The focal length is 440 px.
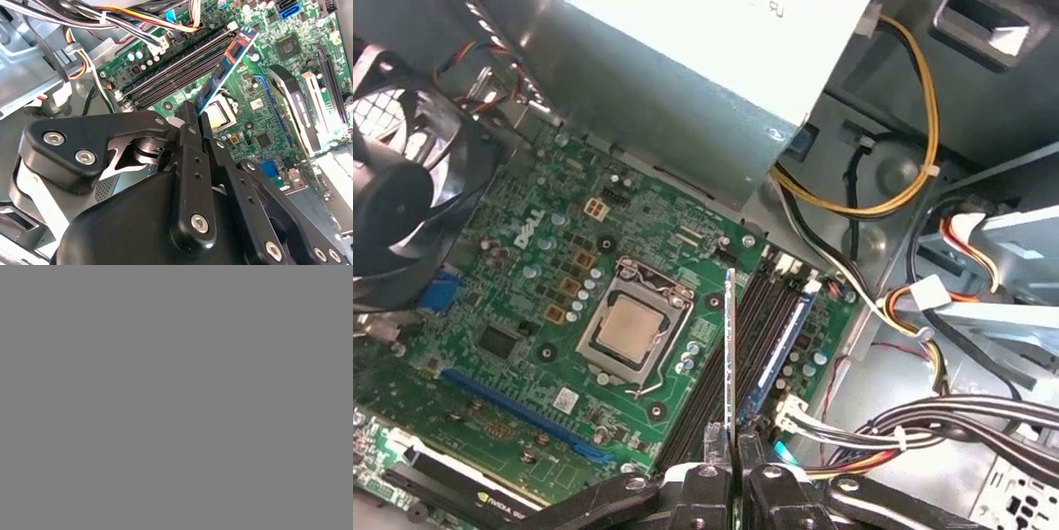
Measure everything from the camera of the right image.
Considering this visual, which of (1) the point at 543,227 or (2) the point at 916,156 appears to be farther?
(2) the point at 916,156

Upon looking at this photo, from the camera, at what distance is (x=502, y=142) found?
21.0 centimetres

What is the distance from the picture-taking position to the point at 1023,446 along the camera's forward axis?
19.0 centimetres

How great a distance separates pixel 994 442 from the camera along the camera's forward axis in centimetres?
19.5

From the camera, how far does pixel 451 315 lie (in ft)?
0.863

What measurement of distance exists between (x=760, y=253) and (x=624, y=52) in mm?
155

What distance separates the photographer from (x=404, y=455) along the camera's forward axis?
0.193m

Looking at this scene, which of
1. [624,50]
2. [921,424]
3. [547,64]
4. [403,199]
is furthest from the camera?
[921,424]

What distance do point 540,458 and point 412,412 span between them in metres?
0.064

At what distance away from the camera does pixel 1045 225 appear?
0.188 meters

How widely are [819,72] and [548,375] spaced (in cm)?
22.2

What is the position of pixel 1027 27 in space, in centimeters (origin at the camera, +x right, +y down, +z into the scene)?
(10.5, -7.9, 14.1)

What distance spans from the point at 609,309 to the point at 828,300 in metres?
0.136

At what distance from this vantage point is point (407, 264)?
0.655 feet

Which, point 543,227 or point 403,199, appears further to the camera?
point 543,227

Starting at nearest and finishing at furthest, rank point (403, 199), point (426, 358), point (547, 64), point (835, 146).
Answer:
point (403, 199) < point (547, 64) < point (426, 358) < point (835, 146)

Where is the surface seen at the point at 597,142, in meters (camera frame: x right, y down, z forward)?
(-0.068, -0.082, 0.278)

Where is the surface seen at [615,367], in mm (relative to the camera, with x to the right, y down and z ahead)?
(-53, 57, 262)

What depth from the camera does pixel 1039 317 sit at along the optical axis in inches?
5.91

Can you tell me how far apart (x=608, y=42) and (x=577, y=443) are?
21.0cm

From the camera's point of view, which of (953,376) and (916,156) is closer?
(953,376)

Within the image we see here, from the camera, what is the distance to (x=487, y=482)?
0.192 meters

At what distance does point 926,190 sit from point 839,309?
3.92 inches
